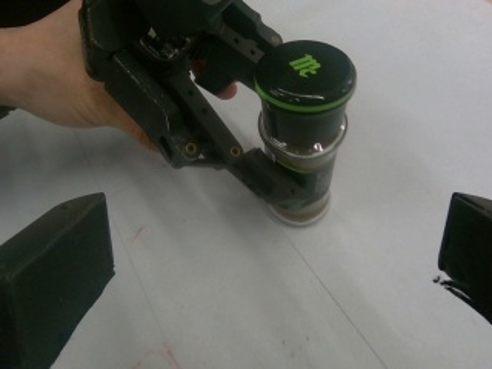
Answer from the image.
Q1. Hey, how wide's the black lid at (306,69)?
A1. 40 millimetres.

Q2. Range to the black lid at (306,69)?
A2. 135 millimetres.

